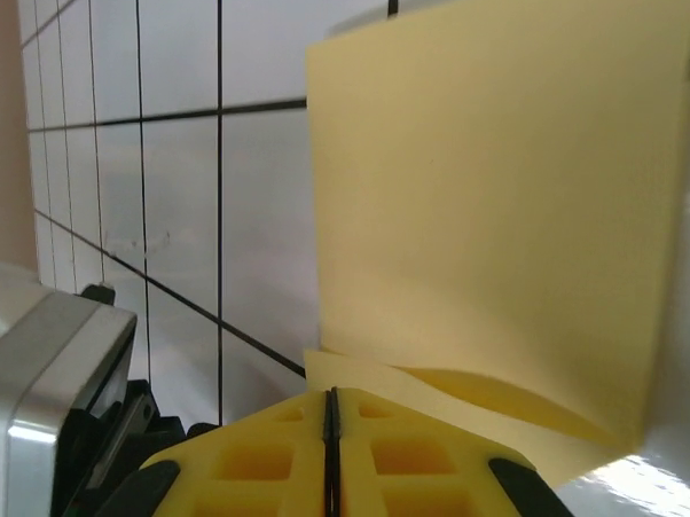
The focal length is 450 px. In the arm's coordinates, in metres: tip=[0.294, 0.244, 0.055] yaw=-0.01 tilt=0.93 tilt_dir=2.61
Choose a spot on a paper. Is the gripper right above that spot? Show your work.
Paper: pixel (498, 130)
Where the gripper would land: (457, 366)
Gap right in the image ≈ 0.013 m
Gap up in the image ≈ 0.060 m
Image right, in the arm's axes = (cos(yaw), sin(yaw)) = (cos(-0.01), sin(-0.01)) = (1.000, -0.010)
Image up, in the arm's axes = (-sin(yaw), cos(yaw)) = (0.010, 1.000)
Move = gap right * image right + gap up * image up = 0.013 * (1.000, -0.010) + 0.060 * (0.010, 1.000) = (0.014, 0.060) m
New position = tip + move = (0.294, 0.244) + (0.014, 0.060) = (0.308, 0.304) m
Length of the move = sqrt(0.014^2 + 0.060^2) = 0.062 m
Lined up (within 0.02 m)? 0.062 >= 0.02, so no
